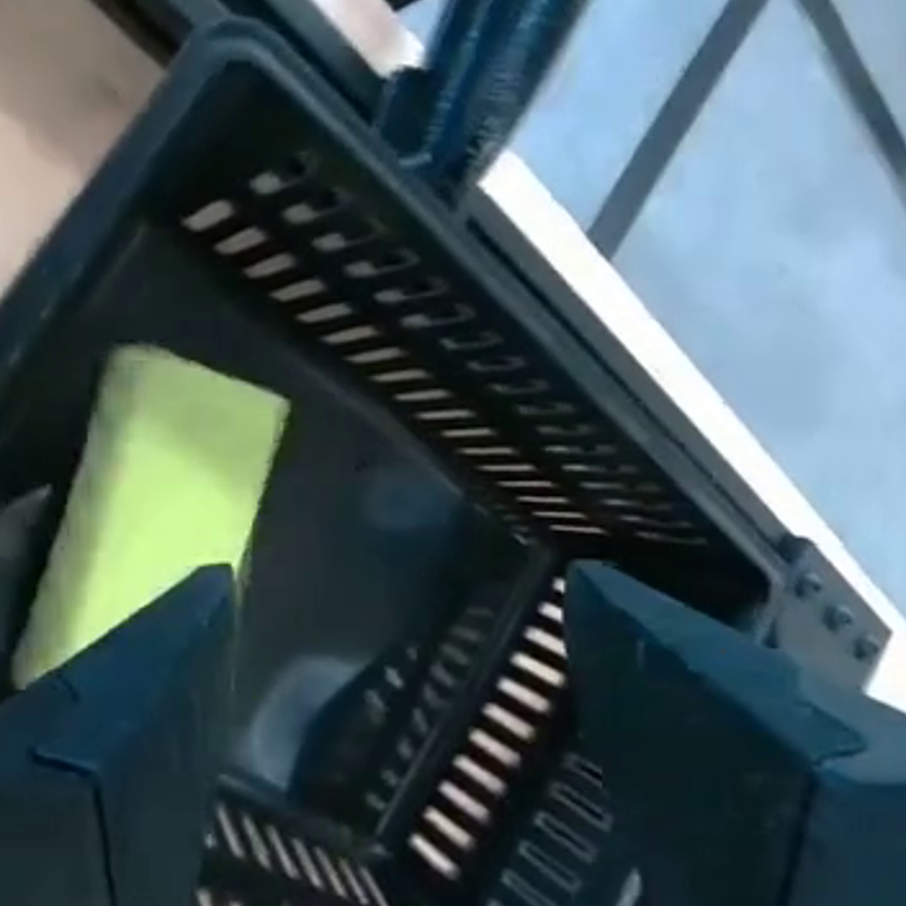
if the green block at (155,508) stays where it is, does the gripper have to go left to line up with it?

Yep.

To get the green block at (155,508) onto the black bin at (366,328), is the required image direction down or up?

Up.

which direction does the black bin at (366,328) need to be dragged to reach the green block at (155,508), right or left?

Left.

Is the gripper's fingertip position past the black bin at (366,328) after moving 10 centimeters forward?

Yep.

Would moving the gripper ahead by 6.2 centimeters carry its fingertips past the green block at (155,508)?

Yep.

